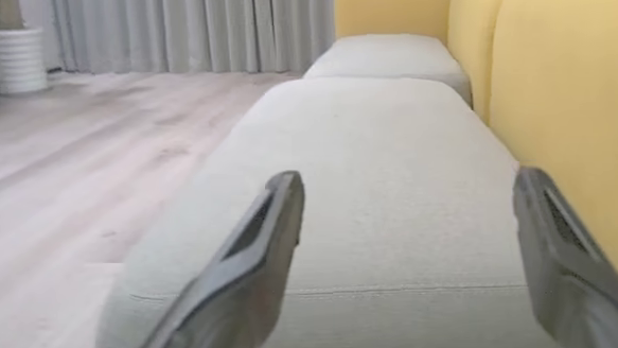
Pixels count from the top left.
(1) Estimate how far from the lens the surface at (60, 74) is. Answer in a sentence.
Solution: The photo places the surface at (60, 74) at a depth of 372 centimeters.
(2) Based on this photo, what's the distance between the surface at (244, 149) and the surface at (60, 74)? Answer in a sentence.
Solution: Measured in 3D, the distance from the surface at (244, 149) to the surface at (60, 74) is 325 centimeters.
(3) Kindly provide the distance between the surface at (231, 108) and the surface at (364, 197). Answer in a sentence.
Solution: The Euclidean distance from the surface at (231, 108) to the surface at (364, 197) measures 211 centimeters.
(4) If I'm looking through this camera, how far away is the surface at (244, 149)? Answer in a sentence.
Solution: The camera depth at the surface at (244, 149) is 91 centimeters.
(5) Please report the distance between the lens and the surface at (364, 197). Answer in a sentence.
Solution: The z-distance from the camera to the surface at (364, 197) is 67 centimeters.
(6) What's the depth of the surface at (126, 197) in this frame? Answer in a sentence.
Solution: Seen from the camera, the surface at (126, 197) lies at a depth of 169 centimeters.
